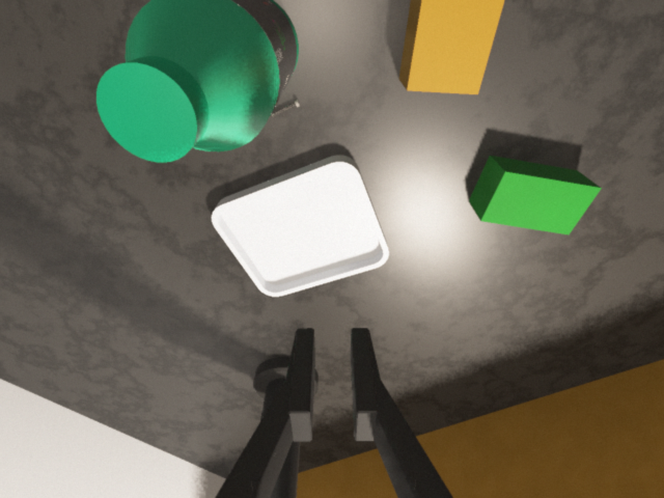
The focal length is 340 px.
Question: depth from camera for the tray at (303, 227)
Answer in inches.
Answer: 13.2 inches

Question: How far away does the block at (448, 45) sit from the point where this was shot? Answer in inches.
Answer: 8.4 inches

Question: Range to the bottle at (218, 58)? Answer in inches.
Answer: 4.9 inches

